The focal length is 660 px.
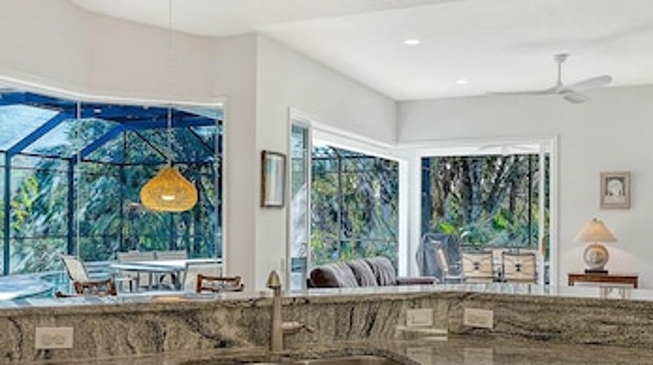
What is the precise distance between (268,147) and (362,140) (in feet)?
7.75

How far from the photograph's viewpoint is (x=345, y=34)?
19.6ft

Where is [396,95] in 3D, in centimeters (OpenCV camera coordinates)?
(90, -113, 865)

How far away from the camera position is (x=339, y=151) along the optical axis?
817cm

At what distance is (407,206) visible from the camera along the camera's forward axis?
9382 mm

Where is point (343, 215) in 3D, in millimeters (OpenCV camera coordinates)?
(207, 413, 8156)

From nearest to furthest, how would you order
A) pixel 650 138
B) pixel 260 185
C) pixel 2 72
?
pixel 2 72
pixel 260 185
pixel 650 138

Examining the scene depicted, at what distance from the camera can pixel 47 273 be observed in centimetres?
611

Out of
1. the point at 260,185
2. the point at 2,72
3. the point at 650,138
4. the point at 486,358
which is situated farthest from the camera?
the point at 650,138

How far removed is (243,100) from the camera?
230 inches

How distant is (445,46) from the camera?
20.7 feet

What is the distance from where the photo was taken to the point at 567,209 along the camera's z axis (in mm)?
8196

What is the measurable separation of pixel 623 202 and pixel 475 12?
3817mm

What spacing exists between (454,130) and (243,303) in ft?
22.4

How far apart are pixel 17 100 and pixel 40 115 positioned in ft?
0.96

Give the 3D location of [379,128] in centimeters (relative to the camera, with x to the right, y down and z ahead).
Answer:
(67, -68, 852)

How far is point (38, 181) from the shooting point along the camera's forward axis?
6.09 m

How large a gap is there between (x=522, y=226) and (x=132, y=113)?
5.13m

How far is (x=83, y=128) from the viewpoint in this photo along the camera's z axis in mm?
6328

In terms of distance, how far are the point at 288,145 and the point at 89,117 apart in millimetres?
1905

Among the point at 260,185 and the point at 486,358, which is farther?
the point at 260,185

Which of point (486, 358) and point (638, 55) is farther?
point (638, 55)

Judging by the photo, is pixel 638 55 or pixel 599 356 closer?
pixel 599 356
